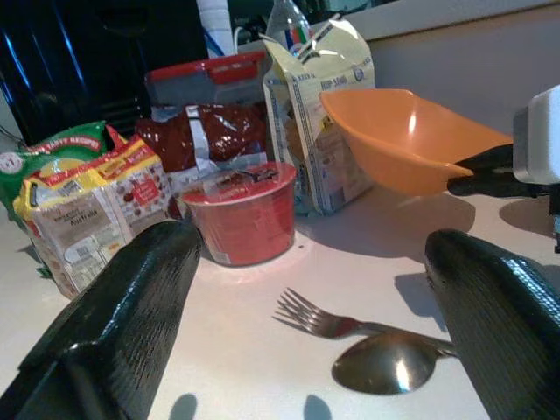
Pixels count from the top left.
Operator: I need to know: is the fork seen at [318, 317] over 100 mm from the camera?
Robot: Yes
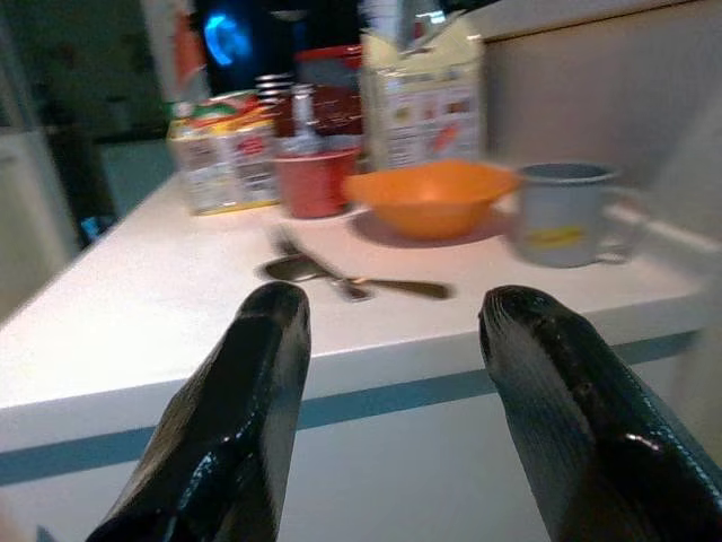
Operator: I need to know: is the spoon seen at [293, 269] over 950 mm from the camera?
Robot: No
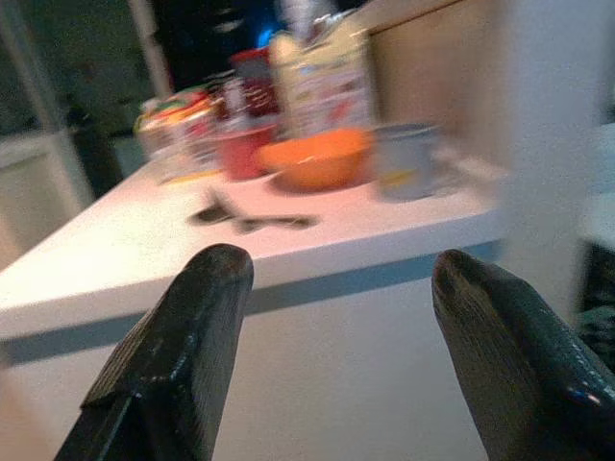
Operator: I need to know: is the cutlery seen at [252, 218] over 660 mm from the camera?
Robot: No
